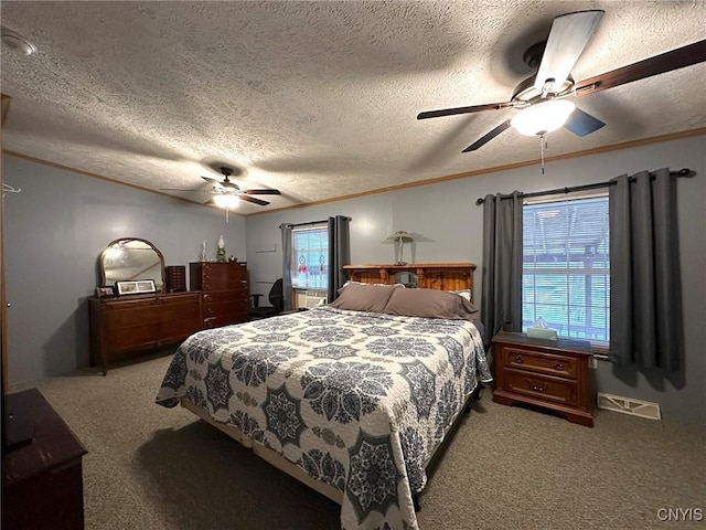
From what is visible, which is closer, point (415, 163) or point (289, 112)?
point (289, 112)

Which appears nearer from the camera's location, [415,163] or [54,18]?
[54,18]

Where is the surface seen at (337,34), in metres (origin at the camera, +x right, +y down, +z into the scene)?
(-0.08, -1.16, 1.40)

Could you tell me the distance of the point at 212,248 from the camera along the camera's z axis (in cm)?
491

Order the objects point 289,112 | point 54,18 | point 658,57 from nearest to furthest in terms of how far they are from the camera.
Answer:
point 658,57, point 54,18, point 289,112

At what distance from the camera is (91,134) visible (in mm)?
2529

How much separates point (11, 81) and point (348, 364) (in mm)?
2845

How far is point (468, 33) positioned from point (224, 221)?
476 cm

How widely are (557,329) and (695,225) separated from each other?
1264 millimetres

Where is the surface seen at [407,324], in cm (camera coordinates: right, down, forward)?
(49, 53, 251)

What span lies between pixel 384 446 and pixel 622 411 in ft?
8.18

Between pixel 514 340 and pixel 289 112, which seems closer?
pixel 289 112

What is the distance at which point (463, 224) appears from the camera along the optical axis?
3.17 m

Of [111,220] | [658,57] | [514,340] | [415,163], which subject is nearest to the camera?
[658,57]

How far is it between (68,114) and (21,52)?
73 cm

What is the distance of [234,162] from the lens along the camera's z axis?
9.89ft

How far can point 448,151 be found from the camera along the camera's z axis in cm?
263

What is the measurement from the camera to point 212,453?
1.88 meters

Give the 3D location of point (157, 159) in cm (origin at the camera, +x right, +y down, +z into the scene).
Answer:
(-214, -115, 303)

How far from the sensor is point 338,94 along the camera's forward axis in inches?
72.7

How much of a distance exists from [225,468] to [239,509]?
0.35m

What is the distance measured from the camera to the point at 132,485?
5.29 ft

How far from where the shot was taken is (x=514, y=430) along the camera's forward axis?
2098mm
